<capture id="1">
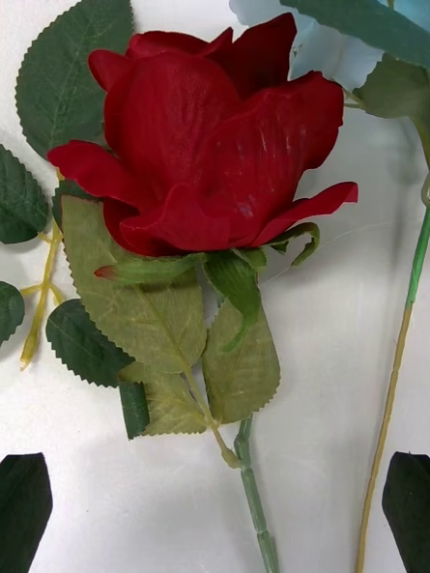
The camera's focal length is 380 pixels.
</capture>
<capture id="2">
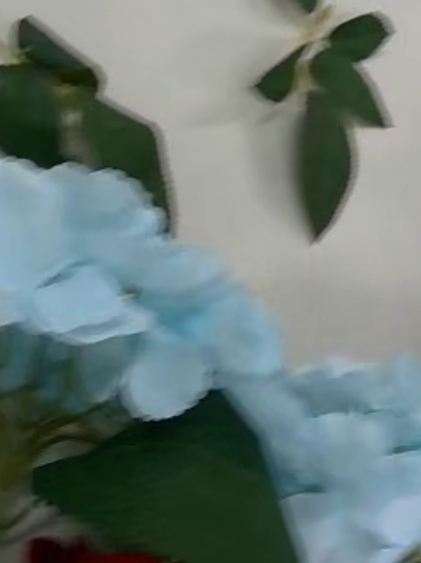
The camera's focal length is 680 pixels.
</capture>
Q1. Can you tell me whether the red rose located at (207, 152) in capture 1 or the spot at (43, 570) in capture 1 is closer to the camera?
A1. The red rose located at (207, 152) in capture 1

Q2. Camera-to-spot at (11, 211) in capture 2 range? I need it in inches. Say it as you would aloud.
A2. Eight inches

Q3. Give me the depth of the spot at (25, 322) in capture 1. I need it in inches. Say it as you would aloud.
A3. Six inches

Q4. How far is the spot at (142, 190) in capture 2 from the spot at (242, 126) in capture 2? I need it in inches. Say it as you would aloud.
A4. Three inches

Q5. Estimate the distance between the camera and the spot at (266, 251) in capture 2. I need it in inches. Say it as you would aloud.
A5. Thirteen inches

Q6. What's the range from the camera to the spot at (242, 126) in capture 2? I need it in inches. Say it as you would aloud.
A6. Thirteen inches

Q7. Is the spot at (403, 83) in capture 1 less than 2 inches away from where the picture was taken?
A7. No

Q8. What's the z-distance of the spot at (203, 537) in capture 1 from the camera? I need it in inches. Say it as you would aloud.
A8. Six inches

